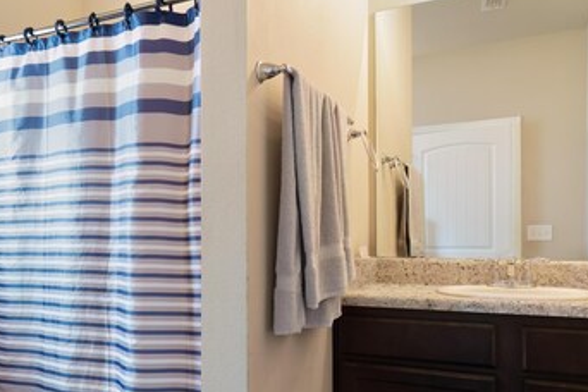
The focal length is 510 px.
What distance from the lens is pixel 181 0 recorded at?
1.63 meters

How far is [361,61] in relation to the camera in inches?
88.1

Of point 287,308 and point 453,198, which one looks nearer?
point 287,308

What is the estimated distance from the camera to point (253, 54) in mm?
1274

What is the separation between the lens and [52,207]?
175cm

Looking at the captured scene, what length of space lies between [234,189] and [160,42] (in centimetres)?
69

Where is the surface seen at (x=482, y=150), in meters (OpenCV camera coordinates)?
(0.74, -0.17, 2.19)

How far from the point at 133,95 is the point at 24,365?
1063mm

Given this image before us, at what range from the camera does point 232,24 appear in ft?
4.13

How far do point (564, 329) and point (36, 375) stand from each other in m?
1.74

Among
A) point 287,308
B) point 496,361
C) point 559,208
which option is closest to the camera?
point 287,308

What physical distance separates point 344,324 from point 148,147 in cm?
89

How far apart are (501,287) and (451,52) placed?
0.98 meters

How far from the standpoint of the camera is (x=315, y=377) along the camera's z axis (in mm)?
1584

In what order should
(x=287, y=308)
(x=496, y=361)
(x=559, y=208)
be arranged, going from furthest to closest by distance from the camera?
(x=559, y=208)
(x=496, y=361)
(x=287, y=308)

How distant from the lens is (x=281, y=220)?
51.3 inches

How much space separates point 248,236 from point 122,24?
94cm

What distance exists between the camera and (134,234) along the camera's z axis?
1.58 m

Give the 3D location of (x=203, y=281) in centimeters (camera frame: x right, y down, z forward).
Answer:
(-23, 21, 124)

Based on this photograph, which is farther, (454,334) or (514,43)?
(514,43)

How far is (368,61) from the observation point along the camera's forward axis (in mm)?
2350

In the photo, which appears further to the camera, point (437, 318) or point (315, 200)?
point (437, 318)

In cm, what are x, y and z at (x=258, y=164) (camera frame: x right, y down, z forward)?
(-9, -8, 129)
